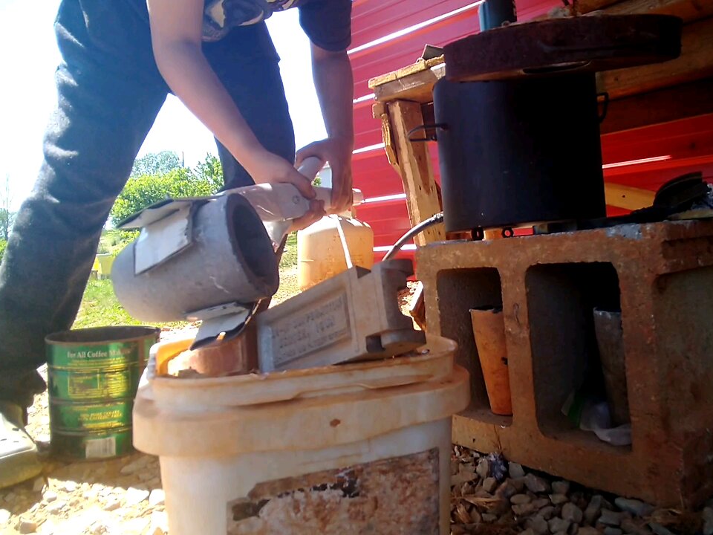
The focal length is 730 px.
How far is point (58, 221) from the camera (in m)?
0.87
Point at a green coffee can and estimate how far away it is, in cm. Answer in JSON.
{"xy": [95, 388], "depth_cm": 89.4}
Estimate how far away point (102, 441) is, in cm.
89.6
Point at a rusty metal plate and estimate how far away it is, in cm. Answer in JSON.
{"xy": [564, 46], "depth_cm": 72.1}
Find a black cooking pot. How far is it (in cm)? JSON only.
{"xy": [519, 151], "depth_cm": 83.2}
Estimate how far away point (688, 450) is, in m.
0.66
